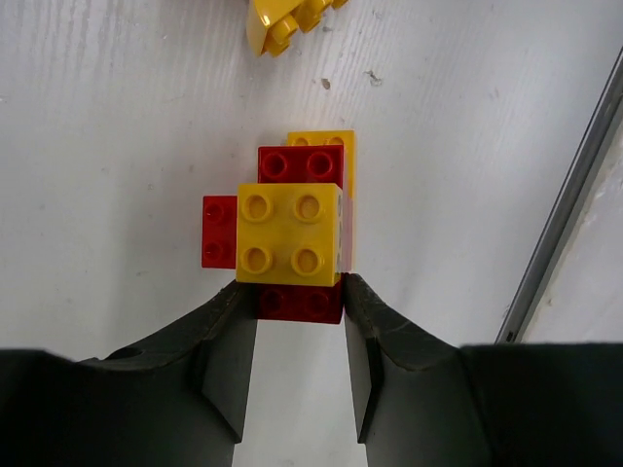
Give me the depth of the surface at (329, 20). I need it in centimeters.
Around 18.1 cm.
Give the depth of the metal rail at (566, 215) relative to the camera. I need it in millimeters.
Around 296 mm.
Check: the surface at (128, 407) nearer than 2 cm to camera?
No.
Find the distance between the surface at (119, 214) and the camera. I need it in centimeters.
Around 17.3 cm.
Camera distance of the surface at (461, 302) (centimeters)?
Around 28.2 cm.
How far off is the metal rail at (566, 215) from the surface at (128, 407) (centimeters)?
Around 33.4 cm.
